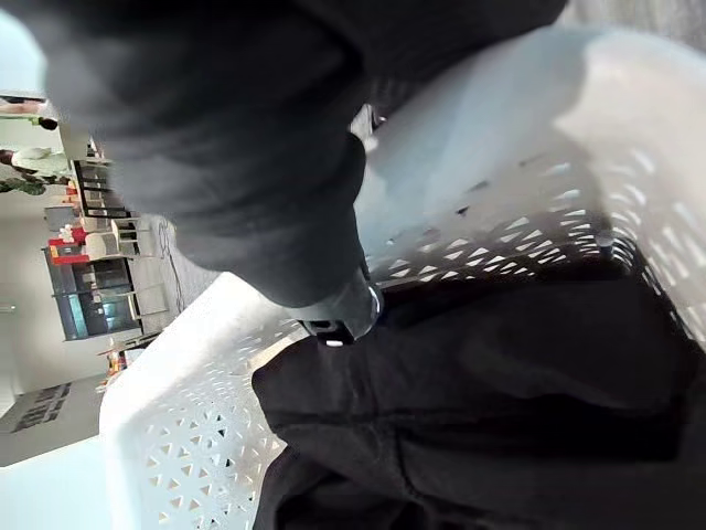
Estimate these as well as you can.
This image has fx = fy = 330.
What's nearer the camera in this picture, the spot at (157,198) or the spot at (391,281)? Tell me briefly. The spot at (157,198).
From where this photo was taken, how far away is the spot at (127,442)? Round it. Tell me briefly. Roughly 19 cm.
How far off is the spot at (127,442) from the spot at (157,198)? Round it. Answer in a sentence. I get 20 cm.
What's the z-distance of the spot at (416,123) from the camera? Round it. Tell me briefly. 7 cm, roughly.
